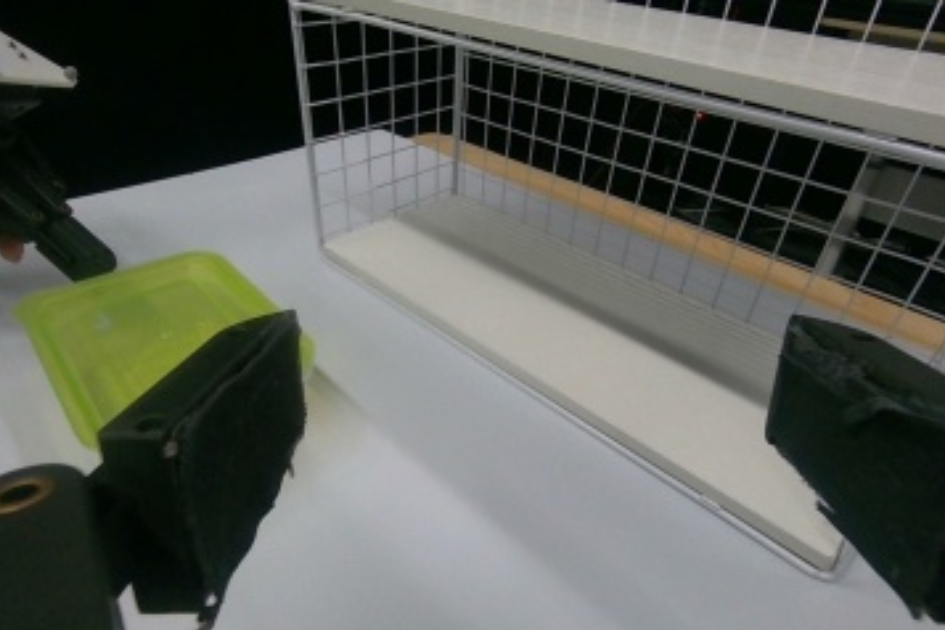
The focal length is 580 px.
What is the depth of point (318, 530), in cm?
26.8
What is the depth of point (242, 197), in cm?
55.5
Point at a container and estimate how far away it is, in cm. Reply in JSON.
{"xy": [141, 329], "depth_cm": 33.7}
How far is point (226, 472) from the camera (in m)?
0.070
